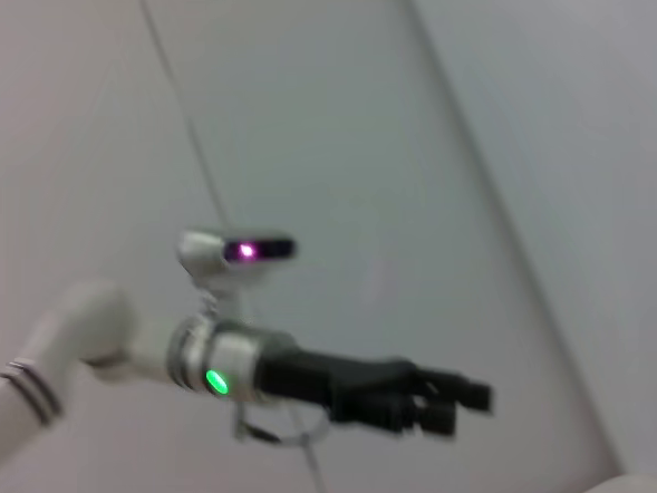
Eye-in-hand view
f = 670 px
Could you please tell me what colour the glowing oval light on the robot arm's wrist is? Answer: It is green.
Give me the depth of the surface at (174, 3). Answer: 893 mm
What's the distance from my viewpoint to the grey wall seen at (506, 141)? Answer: 836 mm
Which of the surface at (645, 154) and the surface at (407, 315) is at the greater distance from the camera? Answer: the surface at (407, 315)
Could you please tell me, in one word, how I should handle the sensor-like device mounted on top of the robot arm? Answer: Gently
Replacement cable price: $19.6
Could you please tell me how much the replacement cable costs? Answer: It costs $19.6.
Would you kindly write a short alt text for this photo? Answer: A white robot arm with a black hand and glowing lights reaches out in front of a plain, pale wall.
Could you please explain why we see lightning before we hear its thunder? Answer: Light travels much faster through air than sound does, so the flash reaches us first.
